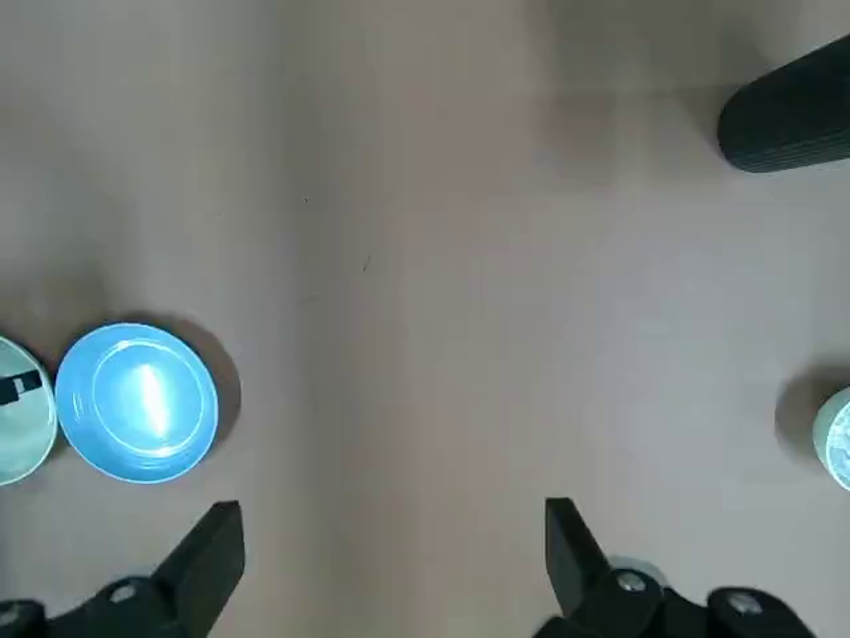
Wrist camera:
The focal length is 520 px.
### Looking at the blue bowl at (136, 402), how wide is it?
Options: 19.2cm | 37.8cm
19.2cm

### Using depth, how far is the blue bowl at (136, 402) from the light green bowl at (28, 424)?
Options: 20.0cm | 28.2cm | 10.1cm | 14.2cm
14.2cm

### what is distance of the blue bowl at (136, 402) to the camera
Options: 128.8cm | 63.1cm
63.1cm

